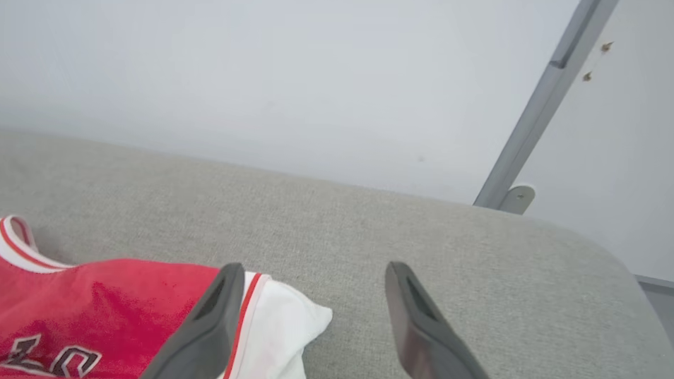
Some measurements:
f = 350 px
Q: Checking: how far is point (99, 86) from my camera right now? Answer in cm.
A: Approximately 49.3 cm.
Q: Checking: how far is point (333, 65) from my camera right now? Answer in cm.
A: Approximately 45.4 cm.
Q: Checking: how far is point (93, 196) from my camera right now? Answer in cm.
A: Approximately 32.8 cm.
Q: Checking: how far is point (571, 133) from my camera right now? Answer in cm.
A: Approximately 54.7 cm.
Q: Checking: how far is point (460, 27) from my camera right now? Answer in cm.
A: Approximately 41.5 cm.
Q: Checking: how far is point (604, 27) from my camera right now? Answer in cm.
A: Approximately 45.1 cm.
